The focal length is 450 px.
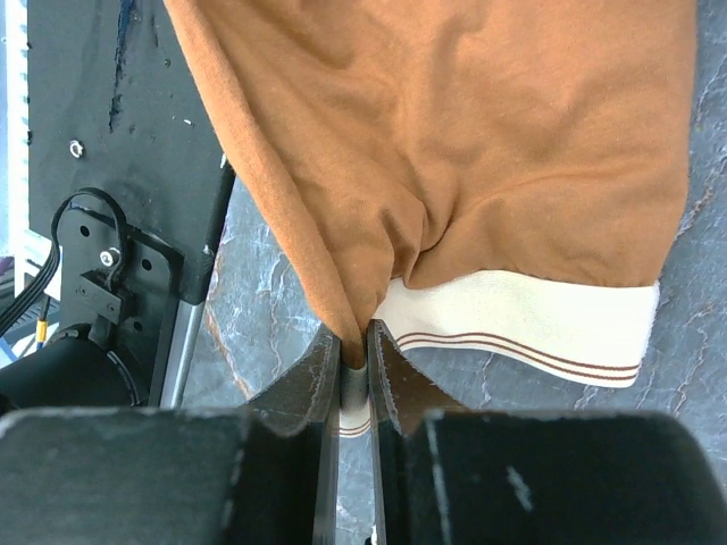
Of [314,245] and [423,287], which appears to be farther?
[423,287]

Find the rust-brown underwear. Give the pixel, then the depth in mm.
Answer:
(454, 148), 150 mm

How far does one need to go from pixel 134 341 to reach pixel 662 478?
26.5 centimetres

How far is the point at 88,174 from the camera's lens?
221 millimetres

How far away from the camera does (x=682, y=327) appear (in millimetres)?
160

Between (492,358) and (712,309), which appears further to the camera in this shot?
(492,358)

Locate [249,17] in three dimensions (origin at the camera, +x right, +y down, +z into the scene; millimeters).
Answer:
(-39, -90, 155)

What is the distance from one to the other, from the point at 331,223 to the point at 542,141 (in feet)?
0.238

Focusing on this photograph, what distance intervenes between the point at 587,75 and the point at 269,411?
0.128 meters

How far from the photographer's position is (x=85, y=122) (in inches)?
8.29

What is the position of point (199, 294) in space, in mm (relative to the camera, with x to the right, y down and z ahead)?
(-84, 11, 231)

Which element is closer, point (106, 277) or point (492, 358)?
point (492, 358)

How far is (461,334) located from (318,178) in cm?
7.9

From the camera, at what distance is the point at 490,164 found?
14.9 centimetres

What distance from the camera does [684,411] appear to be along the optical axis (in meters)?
0.170

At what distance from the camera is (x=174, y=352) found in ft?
0.827

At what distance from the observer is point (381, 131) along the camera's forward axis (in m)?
0.155

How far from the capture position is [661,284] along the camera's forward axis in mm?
157
